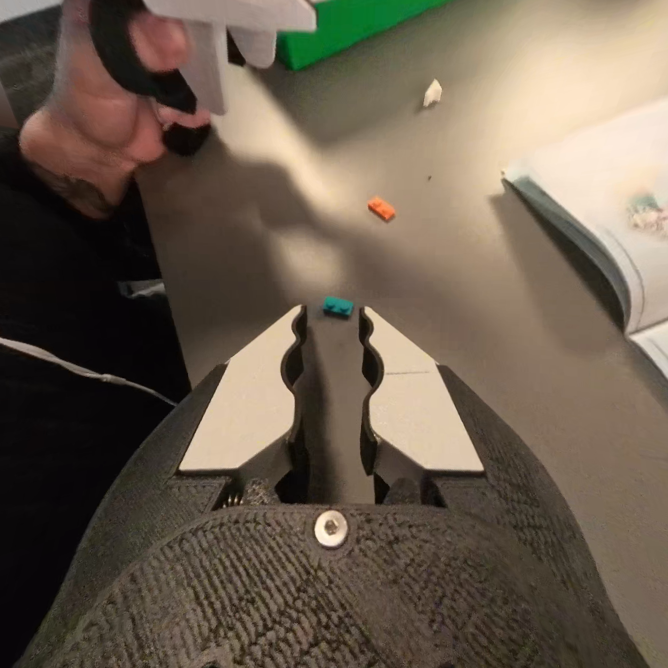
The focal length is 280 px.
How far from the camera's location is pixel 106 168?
20.2cm

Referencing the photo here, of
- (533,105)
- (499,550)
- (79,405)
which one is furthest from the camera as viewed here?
(533,105)

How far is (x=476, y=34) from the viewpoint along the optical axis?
0.232 m

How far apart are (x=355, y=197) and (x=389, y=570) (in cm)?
19.4

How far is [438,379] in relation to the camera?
88 millimetres

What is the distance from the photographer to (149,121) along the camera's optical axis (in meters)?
0.186

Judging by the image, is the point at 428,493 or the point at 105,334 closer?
the point at 428,493

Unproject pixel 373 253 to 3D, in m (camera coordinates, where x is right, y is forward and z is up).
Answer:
(0.025, 0.173, 0.050)

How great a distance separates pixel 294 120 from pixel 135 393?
0.740ft

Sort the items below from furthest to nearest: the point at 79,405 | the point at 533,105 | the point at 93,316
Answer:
the point at 533,105 → the point at 93,316 → the point at 79,405

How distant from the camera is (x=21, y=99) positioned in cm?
138.5

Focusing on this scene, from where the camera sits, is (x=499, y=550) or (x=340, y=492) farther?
(x=340, y=492)

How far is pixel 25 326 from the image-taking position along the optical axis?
5.22 inches

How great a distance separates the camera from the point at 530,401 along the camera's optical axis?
0.139m

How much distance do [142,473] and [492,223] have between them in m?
0.205

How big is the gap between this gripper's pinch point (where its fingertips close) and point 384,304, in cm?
3.1

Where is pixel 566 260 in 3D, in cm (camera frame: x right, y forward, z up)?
(13.4, 16.1, 4.2)

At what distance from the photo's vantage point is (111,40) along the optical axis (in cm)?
12.0

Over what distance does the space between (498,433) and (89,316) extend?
0.213 m

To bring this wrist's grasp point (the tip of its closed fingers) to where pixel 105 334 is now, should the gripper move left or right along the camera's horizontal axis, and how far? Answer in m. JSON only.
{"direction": "left", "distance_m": 0.139}

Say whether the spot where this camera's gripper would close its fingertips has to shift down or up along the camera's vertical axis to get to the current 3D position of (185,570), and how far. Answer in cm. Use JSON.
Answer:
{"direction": "down", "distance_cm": 5.2}

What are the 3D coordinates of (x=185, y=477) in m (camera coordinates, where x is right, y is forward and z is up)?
(-0.033, 0.063, -0.032)

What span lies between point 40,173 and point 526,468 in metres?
0.317

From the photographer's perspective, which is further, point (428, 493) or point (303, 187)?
point (303, 187)

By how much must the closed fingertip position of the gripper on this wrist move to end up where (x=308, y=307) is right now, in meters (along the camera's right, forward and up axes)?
(-0.015, 0.012, 0.002)

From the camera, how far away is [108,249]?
239 millimetres

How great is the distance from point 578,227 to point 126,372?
0.880 ft
